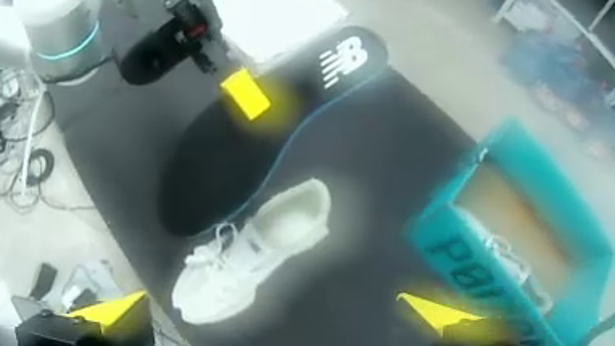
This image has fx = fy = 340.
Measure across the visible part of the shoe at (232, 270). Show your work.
Actual span ≈ 27.4 cm
Endpoints: (177, 309), (331, 202)
Apparent span = √((331 − 177)² + (309 − 202)²) = 188 px
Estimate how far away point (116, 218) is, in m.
0.556
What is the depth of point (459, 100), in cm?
180.7
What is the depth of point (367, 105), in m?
0.702
